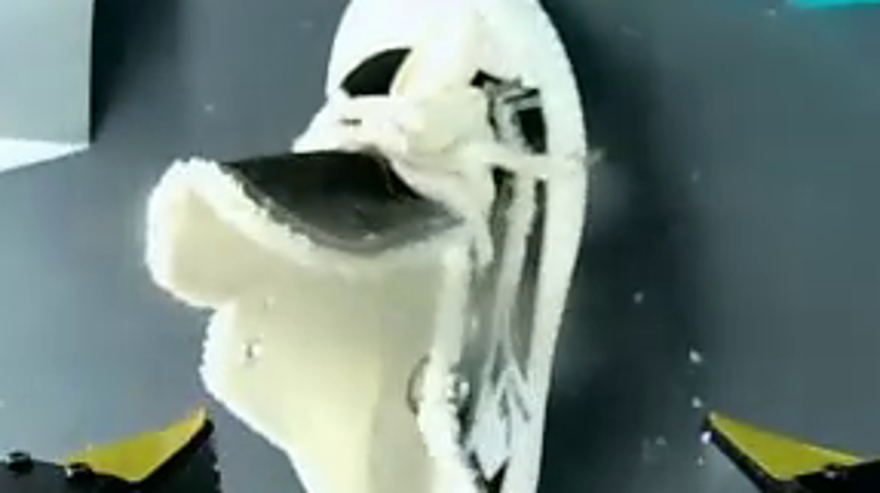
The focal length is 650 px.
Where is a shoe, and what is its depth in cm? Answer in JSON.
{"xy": [403, 255], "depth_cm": 15.6}
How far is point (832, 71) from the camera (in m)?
0.23
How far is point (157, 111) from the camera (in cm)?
33.2
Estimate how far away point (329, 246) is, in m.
0.14
